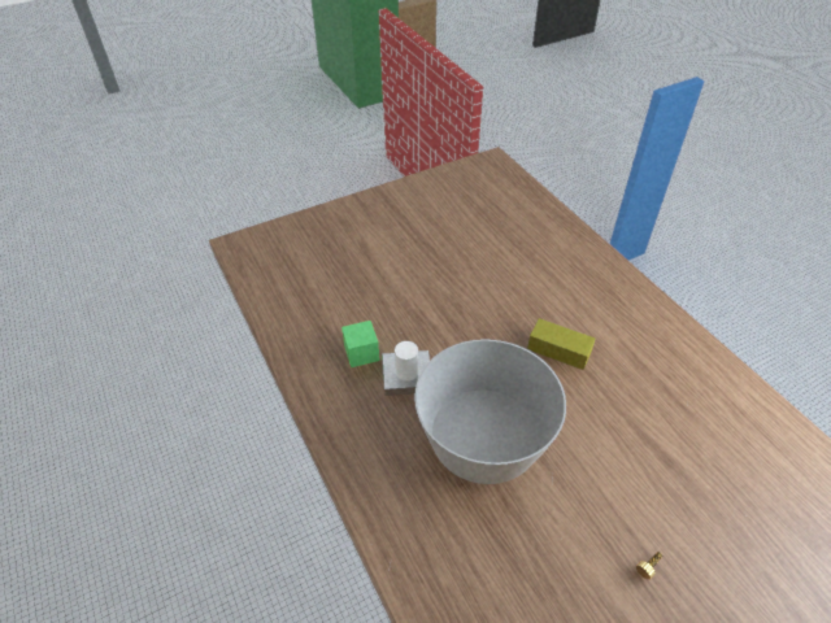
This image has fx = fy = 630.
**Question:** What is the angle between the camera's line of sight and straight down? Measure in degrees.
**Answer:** 43°

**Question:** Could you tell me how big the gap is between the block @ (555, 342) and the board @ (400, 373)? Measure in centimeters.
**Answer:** 14.5 centimetres

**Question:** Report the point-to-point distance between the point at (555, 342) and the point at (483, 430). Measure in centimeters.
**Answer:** 16.9 centimetres

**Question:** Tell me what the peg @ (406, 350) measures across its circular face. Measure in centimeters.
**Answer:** 3.1 centimetres

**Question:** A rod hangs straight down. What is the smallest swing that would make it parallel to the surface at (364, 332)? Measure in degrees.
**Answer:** 90°

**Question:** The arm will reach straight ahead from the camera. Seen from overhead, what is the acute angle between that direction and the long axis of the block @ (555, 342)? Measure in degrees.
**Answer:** 62°

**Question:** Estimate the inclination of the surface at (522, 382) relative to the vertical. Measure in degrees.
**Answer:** 14°

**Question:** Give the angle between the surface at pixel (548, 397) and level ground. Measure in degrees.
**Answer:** 77°

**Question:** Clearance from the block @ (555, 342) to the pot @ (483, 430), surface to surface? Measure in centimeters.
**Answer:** 7.9 centimetres

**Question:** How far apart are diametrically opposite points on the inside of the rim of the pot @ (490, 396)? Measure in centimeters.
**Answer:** 17.8 centimetres

